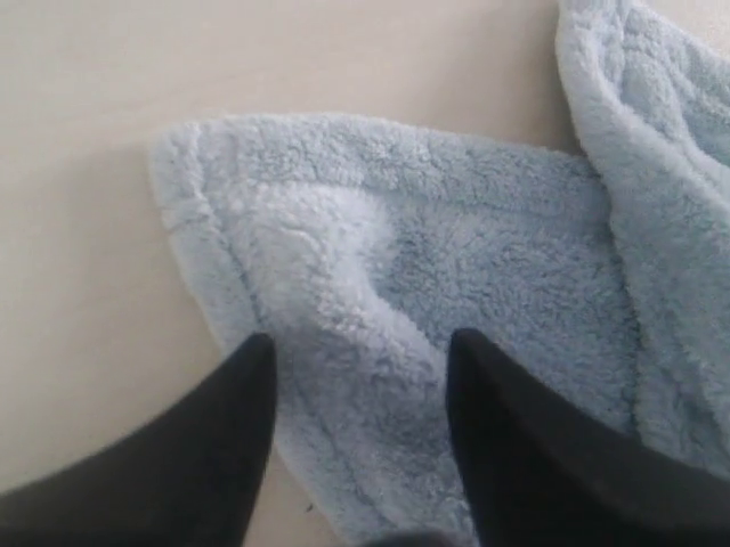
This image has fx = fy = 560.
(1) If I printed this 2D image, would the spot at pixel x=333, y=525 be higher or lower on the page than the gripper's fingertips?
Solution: lower
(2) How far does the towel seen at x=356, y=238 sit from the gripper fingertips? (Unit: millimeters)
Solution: 37 mm
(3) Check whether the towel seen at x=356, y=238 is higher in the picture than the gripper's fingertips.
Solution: yes
